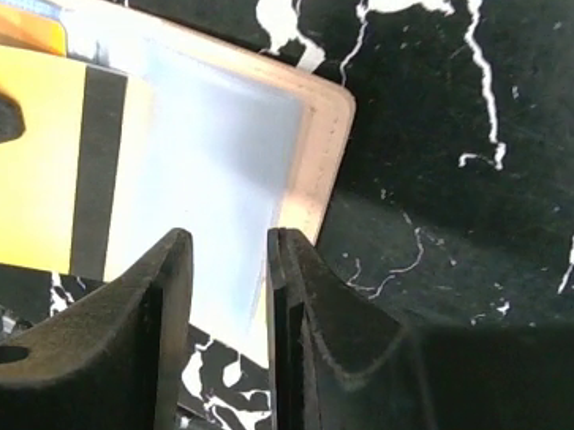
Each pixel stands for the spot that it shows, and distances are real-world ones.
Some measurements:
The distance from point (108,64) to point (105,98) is 0.011 metres.
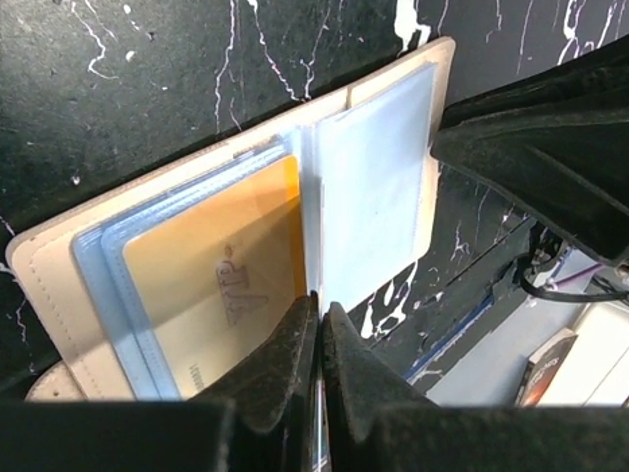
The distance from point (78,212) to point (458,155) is 0.136 metres.
